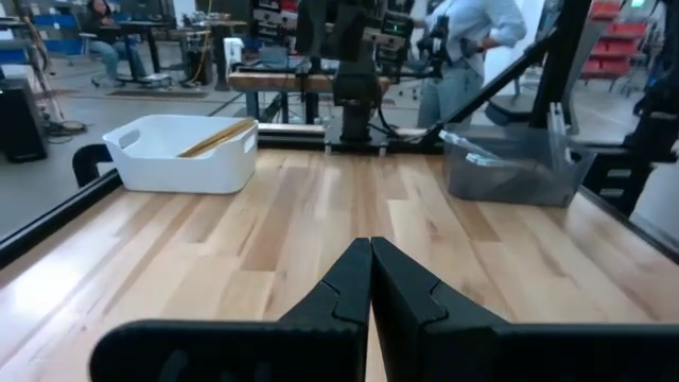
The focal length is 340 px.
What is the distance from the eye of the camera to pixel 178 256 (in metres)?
0.376

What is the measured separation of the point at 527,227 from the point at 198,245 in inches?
16.29

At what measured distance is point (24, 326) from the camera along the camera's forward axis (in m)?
0.284

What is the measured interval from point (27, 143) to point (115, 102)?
2.057 m

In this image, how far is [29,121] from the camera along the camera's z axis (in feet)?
9.206

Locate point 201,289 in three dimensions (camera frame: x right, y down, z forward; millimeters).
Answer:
(-136, 92, 331)

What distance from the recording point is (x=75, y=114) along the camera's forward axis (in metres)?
4.092

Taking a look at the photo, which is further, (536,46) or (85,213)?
(536,46)

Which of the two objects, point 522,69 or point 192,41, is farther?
point 192,41

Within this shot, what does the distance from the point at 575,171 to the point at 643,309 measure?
215mm

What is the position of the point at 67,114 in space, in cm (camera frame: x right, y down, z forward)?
(-328.6, -96.1, 407.3)

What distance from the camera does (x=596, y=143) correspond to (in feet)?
2.394

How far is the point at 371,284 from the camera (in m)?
0.083

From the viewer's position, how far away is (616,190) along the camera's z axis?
69.6 cm

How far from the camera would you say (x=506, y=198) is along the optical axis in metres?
0.508

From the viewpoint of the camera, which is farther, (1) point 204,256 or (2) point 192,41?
(2) point 192,41

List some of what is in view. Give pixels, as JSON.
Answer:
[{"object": "person", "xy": [467, 42]}]

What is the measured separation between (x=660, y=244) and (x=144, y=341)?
566mm
